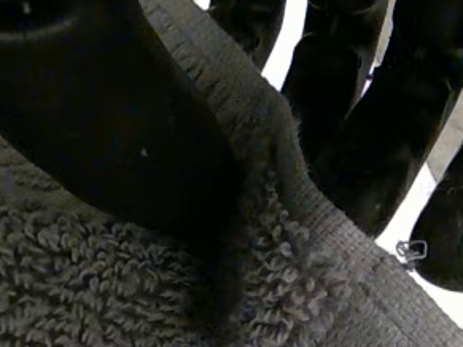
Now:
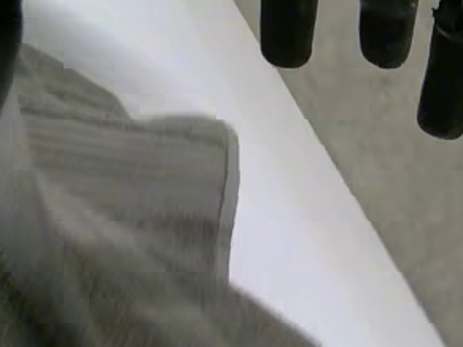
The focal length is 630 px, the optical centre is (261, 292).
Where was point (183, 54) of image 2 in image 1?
out of view
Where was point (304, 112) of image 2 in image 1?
out of view
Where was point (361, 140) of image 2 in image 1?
out of view
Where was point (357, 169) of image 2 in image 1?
out of view
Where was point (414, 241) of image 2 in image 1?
out of view
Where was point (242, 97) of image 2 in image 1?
out of view
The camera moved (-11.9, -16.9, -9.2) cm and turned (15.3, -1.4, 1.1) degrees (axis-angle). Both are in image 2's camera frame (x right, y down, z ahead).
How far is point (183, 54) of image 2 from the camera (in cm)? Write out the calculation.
Match in image 1: out of view, so can't triangulate
Depth ≈ 58.7 cm
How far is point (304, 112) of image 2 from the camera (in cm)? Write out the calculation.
Match in image 1: out of view, so can't triangulate
Depth ≈ 76.0 cm
